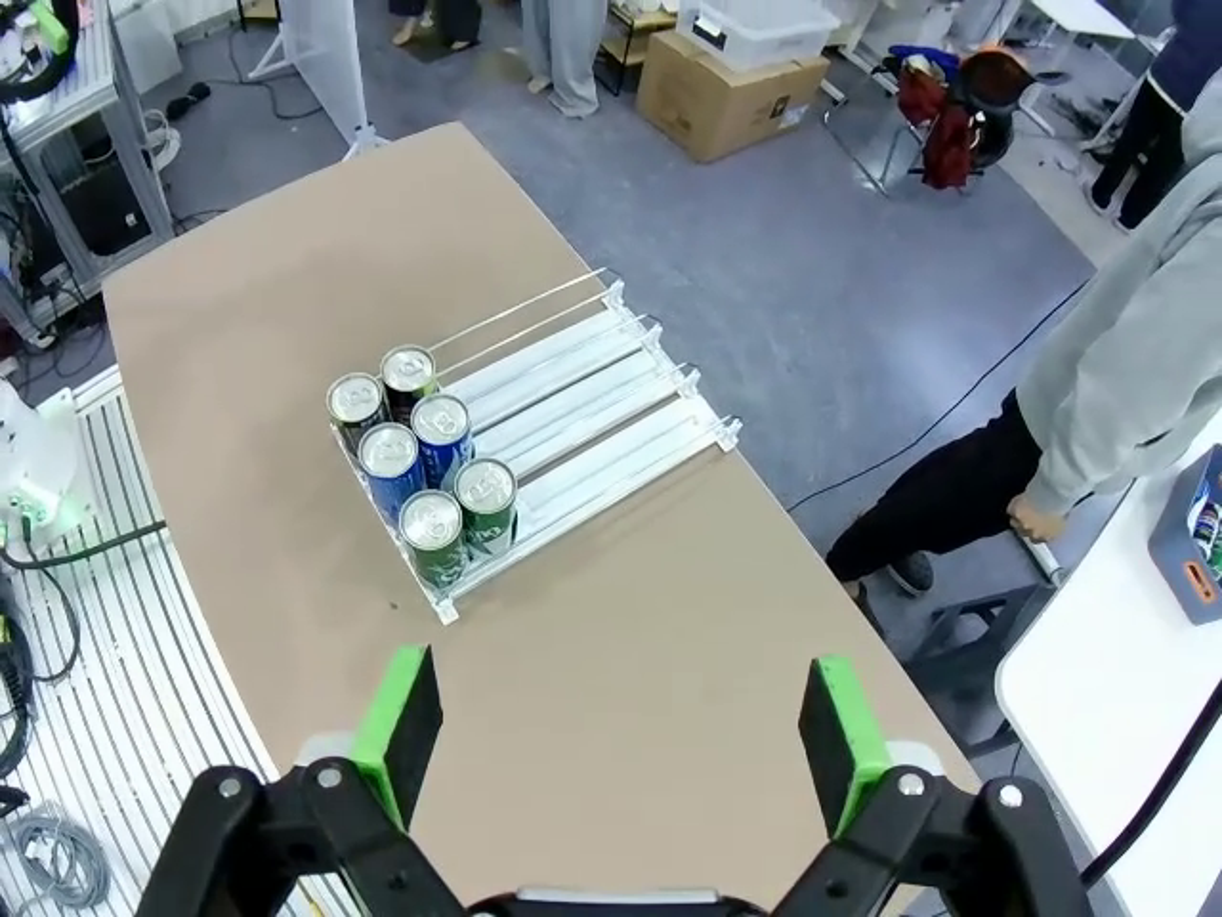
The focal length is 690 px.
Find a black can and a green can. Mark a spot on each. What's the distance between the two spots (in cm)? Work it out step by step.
Black can: at (354, 396), depth ≈ 59.8 cm
Green can: at (485, 488), depth ≈ 56.3 cm
Offset in the image plane ≈ 15.5 cm
Depth offset = 59.8 - 56.3 = 3.5 cm
Distance = √(offset in the image plane² + depth offset²) = √(15.5² + 3.5²) = 15.9 cm
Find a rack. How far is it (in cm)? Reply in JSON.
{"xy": [587, 409], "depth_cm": 76.4}
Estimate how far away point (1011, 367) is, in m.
2.116
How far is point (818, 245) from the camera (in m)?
2.189
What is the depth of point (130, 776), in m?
0.633
